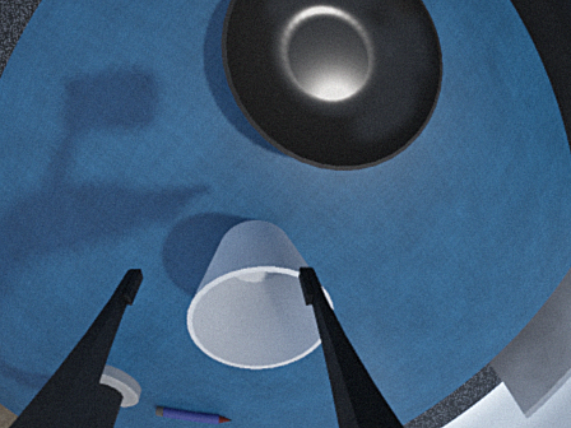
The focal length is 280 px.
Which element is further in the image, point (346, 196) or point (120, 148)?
point (346, 196)

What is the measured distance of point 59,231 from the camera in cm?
21.0

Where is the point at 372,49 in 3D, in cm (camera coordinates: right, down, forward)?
(7.3, -12.5, 18.8)

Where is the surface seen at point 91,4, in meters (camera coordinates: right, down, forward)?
(-0.146, -0.166, 0.140)

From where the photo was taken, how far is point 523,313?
0.393 m

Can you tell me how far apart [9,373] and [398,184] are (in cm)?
71.7

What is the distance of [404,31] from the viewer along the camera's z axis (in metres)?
0.172

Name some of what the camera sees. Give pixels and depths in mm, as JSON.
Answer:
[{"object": "cup", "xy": [254, 302], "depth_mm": 232}, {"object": "bowl", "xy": [332, 56], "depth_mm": 187}, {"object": "marker", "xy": [190, 415], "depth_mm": 335}]

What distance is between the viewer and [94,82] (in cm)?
16.8

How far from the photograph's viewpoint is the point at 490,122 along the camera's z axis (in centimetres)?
23.2

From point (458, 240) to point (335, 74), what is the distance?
0.727 feet

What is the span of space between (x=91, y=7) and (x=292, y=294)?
287 mm

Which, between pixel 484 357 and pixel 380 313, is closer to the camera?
pixel 380 313

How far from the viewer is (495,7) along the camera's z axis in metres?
0.185

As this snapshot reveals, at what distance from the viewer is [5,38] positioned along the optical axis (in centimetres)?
64.1

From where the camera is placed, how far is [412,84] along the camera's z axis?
0.187m

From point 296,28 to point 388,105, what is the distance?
0.089 metres
